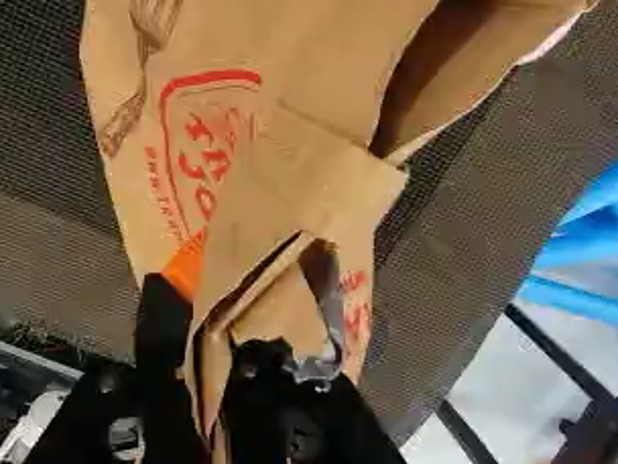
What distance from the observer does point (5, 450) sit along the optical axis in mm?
728

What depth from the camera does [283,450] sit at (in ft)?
0.378

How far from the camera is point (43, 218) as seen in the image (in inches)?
14.79

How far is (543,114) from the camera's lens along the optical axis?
43.4 centimetres

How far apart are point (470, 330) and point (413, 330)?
56 millimetres

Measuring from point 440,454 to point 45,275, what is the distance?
1.428 m

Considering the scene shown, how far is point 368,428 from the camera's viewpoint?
0.400ft

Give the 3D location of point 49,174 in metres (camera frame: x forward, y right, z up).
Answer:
(0.361, -0.209, 0.045)

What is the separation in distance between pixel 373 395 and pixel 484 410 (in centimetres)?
111.5

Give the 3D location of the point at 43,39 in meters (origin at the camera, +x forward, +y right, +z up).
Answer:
(0.318, -0.195, 0.142)

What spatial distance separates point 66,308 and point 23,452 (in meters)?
0.472

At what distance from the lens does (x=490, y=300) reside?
1.663 ft

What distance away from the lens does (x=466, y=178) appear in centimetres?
44.5

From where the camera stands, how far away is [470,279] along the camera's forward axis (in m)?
0.492

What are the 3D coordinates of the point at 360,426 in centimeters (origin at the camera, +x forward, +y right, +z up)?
(12.2, 1.1, -4.4)

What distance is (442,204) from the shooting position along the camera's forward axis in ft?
1.481

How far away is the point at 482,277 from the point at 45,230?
0.396 meters
